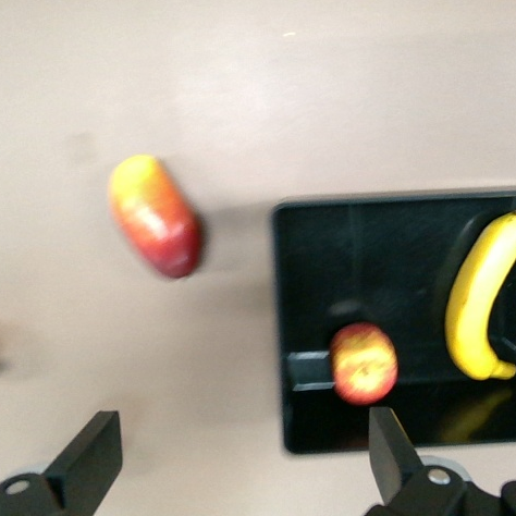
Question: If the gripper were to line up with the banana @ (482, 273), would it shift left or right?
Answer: Right

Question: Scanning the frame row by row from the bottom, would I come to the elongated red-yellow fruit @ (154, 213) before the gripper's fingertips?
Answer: No

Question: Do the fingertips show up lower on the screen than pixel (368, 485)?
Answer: No

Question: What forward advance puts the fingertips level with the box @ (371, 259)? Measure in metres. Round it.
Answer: 0.29 m

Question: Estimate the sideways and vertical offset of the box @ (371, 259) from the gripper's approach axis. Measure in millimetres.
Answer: 113 mm to the right, 37 mm up

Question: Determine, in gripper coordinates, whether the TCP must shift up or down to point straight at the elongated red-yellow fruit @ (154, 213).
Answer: Up

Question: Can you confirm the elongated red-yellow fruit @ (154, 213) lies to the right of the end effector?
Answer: No

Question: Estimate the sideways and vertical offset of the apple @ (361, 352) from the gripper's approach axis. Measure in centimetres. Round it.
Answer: 10 cm to the right, 5 cm down

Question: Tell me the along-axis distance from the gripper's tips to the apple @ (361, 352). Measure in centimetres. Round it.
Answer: 25 cm

